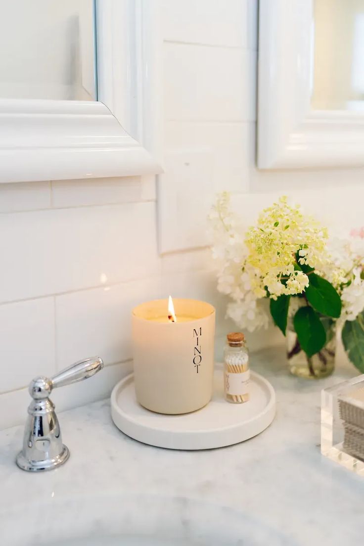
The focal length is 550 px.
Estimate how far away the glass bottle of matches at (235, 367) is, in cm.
67.8
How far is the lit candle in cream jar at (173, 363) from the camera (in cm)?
63.5
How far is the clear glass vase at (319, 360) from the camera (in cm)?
80.6
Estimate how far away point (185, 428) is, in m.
0.627
